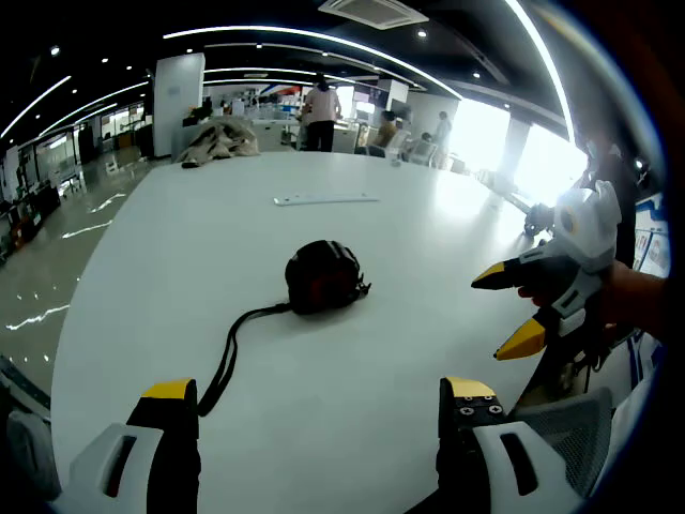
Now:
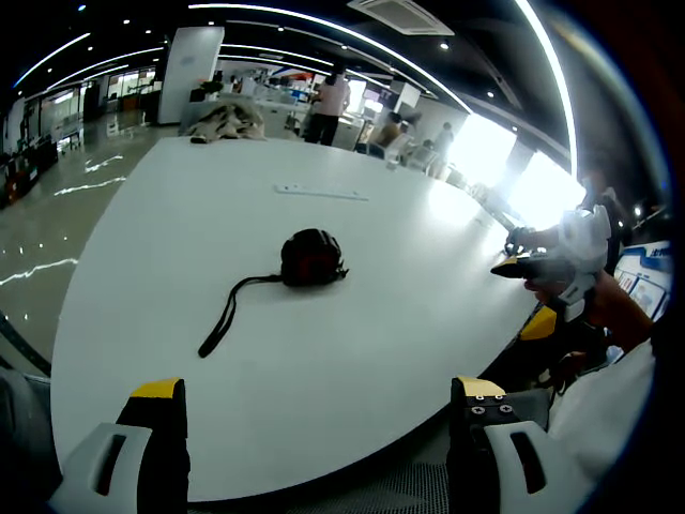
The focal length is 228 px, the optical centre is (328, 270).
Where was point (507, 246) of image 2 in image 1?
[527, 227]
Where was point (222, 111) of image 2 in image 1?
[211, 133]
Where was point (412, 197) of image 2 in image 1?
[423, 191]
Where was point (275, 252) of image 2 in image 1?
[281, 275]
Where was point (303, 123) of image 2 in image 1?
[299, 136]
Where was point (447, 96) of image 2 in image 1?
[435, 86]
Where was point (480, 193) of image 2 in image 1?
[485, 178]
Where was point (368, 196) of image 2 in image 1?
[377, 196]
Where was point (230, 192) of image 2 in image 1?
[225, 213]
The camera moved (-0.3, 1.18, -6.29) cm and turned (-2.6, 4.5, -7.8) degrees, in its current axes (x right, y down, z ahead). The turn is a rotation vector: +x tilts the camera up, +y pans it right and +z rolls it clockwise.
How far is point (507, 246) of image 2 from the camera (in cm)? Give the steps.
In image 1: (527, 227)
Lens distortion: too large to triangulate
Estimated depth ≈ 92.9 cm
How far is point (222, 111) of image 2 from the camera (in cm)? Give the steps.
In image 1: (211, 133)
Lens distortion: too large to triangulate
Estimated depth ≈ 86.4 cm
